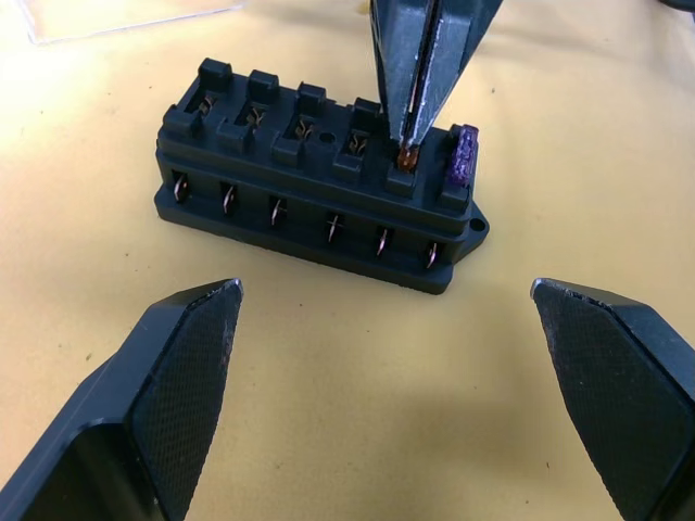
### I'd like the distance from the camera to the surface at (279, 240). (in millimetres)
127

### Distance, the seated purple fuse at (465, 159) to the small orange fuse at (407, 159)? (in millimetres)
17

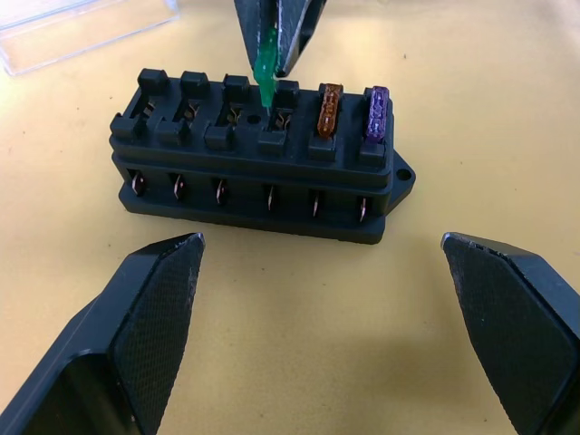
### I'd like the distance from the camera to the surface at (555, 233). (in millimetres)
116

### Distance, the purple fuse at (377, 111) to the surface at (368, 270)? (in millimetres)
49

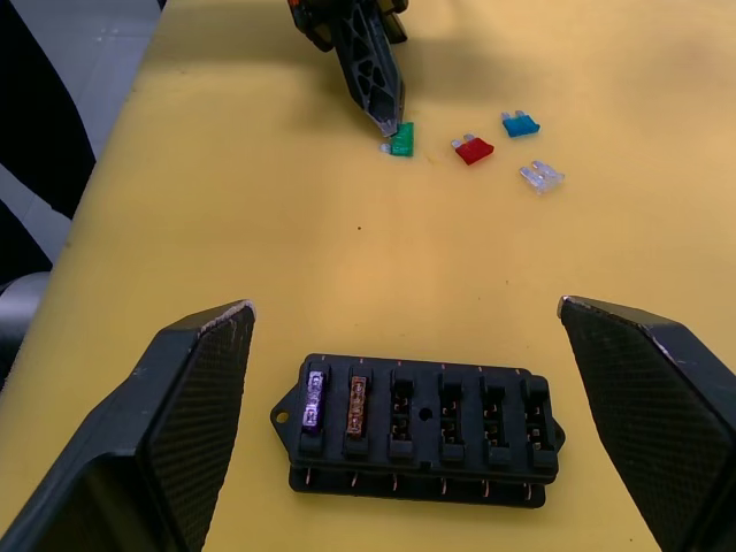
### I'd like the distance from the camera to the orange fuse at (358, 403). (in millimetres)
151

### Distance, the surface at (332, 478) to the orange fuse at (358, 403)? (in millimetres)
30

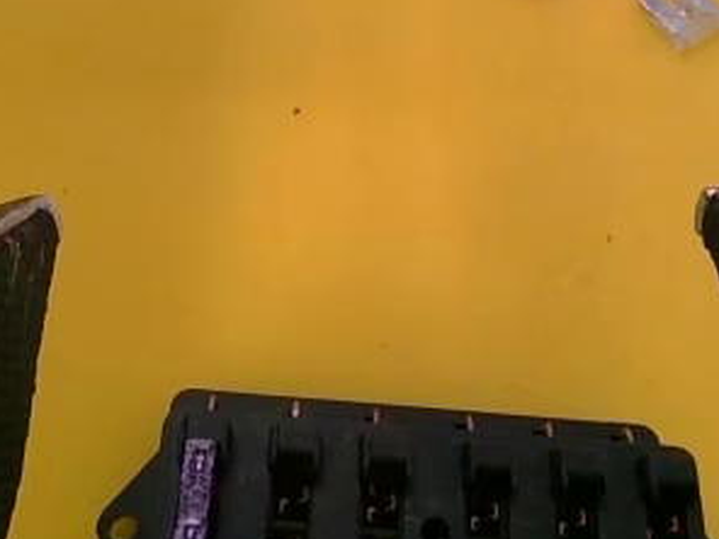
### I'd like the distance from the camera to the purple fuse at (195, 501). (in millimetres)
150

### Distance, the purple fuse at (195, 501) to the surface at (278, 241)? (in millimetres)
67

